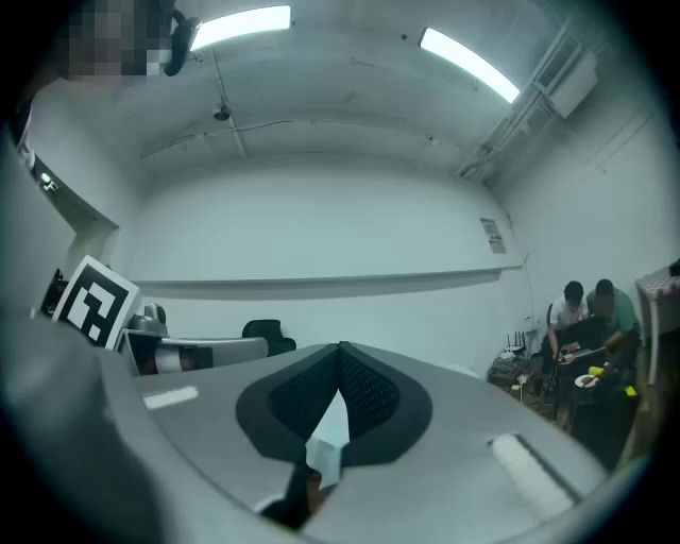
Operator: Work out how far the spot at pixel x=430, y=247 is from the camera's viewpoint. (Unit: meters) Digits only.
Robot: 1.550
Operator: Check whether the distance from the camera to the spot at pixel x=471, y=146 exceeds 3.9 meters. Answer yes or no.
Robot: no
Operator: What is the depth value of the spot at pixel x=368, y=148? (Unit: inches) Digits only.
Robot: 69.0
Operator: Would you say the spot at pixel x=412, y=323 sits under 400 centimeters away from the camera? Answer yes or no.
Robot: yes
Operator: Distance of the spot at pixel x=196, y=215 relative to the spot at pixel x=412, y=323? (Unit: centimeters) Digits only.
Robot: 255.3
